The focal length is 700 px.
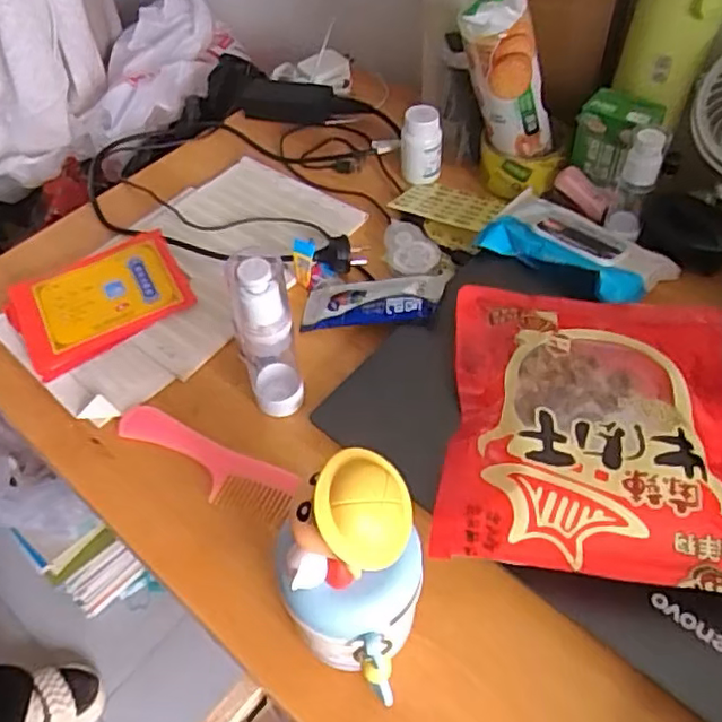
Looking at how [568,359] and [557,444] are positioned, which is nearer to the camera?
[557,444]

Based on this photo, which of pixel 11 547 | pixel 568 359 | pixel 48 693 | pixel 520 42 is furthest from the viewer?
pixel 11 547

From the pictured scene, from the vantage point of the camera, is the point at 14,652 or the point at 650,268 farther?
the point at 14,652

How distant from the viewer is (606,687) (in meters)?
0.440

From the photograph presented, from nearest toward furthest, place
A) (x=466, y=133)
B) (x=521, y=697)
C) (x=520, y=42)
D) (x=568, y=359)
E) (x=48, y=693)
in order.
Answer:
(x=521, y=697)
(x=568, y=359)
(x=520, y=42)
(x=466, y=133)
(x=48, y=693)

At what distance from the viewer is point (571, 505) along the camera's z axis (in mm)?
455

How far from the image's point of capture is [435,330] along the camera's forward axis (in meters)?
0.589

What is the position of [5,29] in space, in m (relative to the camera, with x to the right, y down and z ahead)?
(-0.441, -0.410, 0.827)

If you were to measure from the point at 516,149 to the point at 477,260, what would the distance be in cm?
13.2

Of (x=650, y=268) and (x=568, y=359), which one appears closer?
(x=568, y=359)

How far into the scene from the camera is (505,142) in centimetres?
68.0

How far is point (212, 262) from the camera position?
67.1cm

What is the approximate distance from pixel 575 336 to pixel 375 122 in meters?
0.388

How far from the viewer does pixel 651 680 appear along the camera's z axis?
0.440m

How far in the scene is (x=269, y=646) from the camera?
0.459 meters

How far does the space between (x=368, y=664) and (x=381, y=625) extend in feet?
0.113

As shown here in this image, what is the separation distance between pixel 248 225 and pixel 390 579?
433 mm

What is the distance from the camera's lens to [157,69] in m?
0.915

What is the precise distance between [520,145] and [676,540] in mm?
400

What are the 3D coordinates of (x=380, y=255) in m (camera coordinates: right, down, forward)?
(0.019, -0.104, 0.686)

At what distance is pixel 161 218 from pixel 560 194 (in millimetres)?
408

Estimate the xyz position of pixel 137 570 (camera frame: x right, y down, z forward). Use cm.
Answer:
(-39.5, 36.8, 124.1)

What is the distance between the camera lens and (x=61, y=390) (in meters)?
0.594
